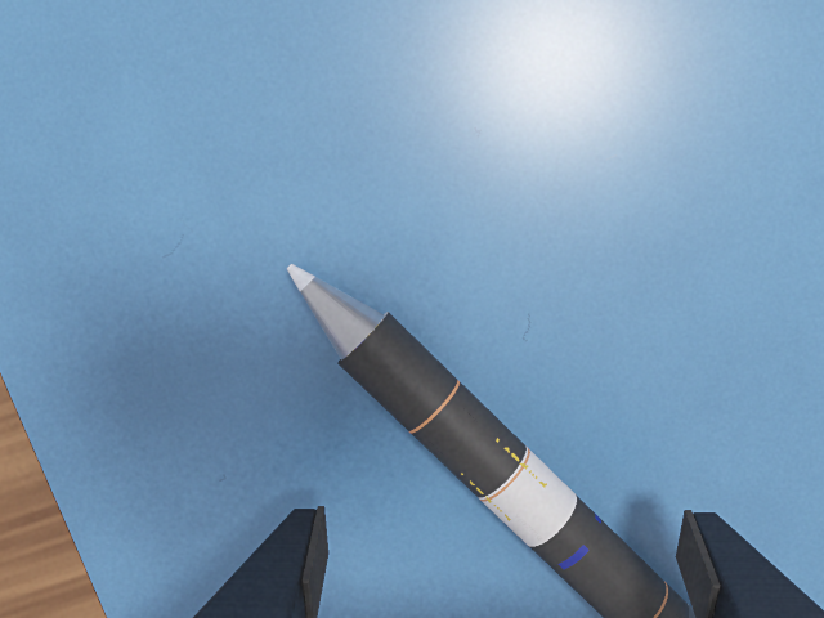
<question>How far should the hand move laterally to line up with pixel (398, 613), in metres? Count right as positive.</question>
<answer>-0.020</answer>
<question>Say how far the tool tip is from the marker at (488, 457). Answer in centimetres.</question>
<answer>1.4</answer>
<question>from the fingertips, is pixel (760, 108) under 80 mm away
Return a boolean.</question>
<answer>false</answer>
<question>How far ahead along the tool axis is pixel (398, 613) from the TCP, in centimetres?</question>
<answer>1.1</answer>
